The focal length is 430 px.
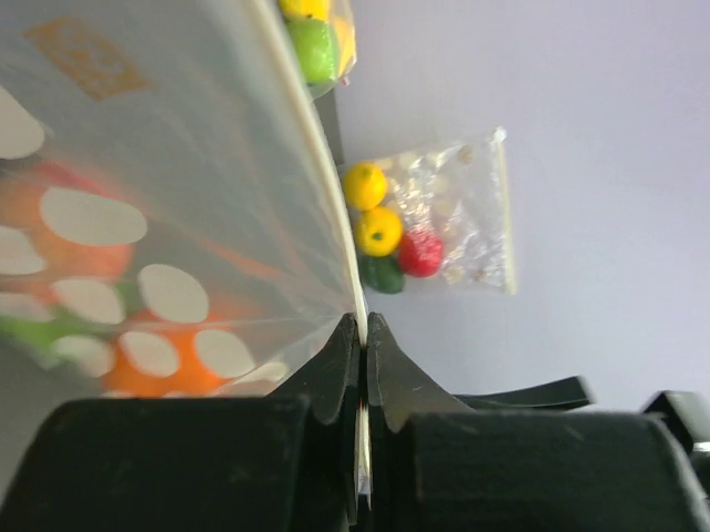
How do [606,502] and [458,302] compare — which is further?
[458,302]

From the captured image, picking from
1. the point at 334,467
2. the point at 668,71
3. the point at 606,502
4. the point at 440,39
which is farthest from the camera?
the point at 440,39

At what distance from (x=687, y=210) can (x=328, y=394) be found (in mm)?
682

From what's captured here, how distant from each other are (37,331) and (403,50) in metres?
0.663

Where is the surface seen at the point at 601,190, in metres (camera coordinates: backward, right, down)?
(-0.616, 0.346, -0.110)

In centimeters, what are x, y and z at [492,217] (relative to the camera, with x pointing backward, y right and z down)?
(-64.8, 19.7, -7.3)

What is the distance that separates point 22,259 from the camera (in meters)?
0.179

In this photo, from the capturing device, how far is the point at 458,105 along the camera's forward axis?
2.202 feet

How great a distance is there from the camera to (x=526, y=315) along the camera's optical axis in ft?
2.234

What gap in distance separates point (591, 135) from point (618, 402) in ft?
1.313

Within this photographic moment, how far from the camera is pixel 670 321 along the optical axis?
0.609 m

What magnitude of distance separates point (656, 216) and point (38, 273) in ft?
2.268

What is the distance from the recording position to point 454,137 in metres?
0.679

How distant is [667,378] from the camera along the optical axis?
0.622 metres

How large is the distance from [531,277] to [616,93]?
11.09 inches

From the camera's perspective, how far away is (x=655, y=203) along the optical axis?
595mm

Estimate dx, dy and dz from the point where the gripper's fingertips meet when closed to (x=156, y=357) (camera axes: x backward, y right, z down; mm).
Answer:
(-55, -98, 24)

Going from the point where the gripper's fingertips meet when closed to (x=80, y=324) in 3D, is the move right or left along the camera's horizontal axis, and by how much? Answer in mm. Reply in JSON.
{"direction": "left", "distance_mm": 130}

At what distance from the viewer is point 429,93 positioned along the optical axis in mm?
685

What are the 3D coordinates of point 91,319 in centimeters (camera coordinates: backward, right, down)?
(-19.7, -12.4, 2.4)

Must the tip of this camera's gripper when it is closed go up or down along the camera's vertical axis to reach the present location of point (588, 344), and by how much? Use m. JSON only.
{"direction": "down", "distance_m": 0.098}

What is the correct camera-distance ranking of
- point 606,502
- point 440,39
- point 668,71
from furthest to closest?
1. point 440,39
2. point 668,71
3. point 606,502

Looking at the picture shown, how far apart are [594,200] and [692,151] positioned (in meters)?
0.130

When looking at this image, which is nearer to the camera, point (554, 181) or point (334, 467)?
point (334, 467)

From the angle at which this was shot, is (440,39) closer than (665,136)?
No

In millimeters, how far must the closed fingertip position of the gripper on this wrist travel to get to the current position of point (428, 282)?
591

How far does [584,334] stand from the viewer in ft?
2.144
